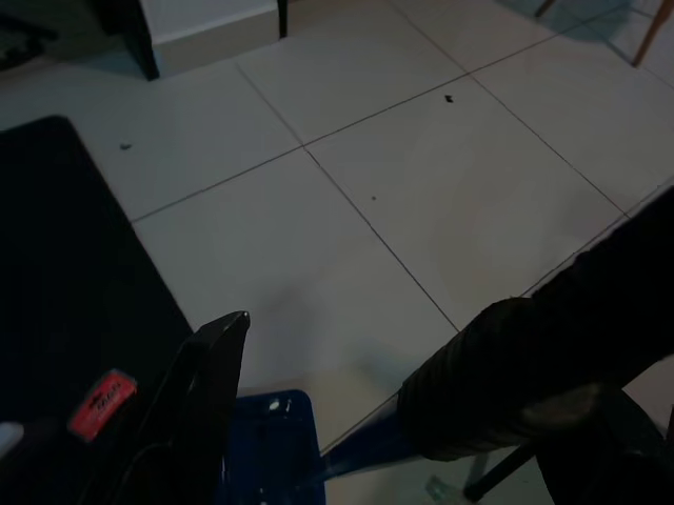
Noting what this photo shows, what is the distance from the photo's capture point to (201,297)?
81.8cm

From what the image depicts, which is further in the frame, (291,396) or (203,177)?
(203,177)

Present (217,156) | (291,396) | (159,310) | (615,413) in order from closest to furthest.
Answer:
(615,413) → (291,396) → (159,310) → (217,156)

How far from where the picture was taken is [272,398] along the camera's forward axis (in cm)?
64.3

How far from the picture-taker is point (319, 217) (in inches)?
35.94

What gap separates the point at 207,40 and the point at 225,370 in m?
1.142

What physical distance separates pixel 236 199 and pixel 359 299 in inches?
13.34

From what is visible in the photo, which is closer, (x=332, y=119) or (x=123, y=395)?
(x=123, y=395)

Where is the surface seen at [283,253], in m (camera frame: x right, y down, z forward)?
(-0.103, 0.001, 0.869)

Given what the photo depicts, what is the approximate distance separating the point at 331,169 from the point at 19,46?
2.698 feet

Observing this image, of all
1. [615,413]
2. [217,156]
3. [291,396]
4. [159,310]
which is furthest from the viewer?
[217,156]

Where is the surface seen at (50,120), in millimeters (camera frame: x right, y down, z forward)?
(-640, -300, 963)

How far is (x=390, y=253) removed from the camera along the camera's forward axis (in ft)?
2.910

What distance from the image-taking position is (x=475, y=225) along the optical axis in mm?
929

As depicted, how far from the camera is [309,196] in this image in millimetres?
934

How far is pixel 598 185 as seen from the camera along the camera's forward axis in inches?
39.53

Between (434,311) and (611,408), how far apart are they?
784mm

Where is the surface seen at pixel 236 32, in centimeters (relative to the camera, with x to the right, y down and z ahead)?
(-24.7, -55.7, 107.3)

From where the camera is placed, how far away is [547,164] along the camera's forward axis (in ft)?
3.359

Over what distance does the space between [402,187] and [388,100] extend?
27.7 centimetres

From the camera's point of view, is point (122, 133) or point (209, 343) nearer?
point (209, 343)

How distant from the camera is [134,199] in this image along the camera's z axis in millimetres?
893

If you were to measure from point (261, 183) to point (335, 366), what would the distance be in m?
0.424
